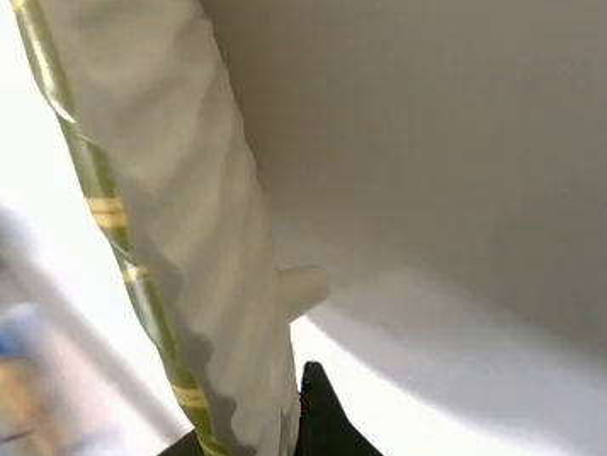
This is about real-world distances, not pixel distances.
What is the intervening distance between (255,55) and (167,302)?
101mm

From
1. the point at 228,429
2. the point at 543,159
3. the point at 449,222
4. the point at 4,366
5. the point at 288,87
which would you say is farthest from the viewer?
the point at 4,366

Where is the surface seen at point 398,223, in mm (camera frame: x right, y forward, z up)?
(21, 148, 1)

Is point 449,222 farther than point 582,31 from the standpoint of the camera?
Yes

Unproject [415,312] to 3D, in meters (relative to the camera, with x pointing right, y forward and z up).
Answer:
(0.027, 0.157, -0.020)

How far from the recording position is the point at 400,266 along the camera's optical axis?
154 mm

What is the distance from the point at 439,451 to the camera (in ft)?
0.583

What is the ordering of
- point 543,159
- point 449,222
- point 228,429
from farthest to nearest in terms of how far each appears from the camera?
point 449,222
point 543,159
point 228,429

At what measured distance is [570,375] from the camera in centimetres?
12.5

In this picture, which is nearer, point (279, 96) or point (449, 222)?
point (449, 222)

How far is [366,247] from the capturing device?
6.39 inches

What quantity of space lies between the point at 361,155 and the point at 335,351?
2.90 inches

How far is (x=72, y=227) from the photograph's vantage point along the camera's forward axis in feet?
1.324

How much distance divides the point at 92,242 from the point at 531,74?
0.314 meters

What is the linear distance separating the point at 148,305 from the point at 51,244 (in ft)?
1.414

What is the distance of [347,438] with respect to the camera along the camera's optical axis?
0.322 feet

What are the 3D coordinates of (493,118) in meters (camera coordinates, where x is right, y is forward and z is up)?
(0.032, 0.114, 0.018)

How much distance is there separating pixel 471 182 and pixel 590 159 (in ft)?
0.085

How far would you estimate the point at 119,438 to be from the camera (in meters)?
0.671

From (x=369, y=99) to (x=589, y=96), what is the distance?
0.160ft

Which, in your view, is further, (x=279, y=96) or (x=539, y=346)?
(x=279, y=96)

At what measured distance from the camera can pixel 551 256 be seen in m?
0.117

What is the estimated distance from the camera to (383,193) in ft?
0.483
